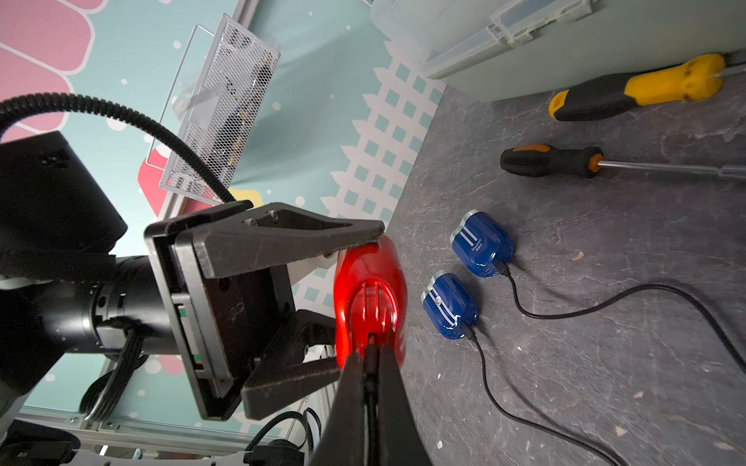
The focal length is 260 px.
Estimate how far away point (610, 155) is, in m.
0.223
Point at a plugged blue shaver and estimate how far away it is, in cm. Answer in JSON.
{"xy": [483, 245], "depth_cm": 27.6}
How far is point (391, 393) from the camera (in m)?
0.073
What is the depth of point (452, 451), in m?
0.258
